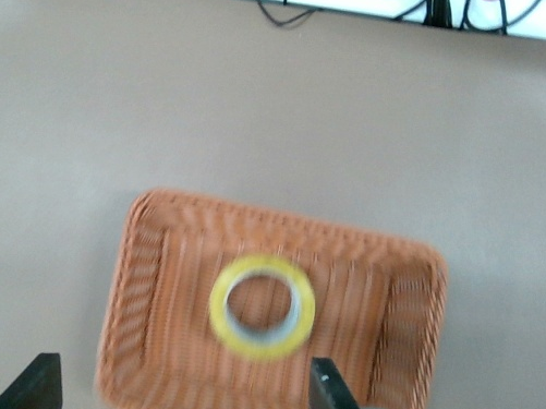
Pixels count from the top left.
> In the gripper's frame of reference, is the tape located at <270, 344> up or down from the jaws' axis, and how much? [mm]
Move the gripper 99 millimeters down.
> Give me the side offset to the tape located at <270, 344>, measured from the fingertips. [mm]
Just about 74 millimeters to the right.
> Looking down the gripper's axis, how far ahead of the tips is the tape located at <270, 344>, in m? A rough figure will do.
0.29 meters ahead.
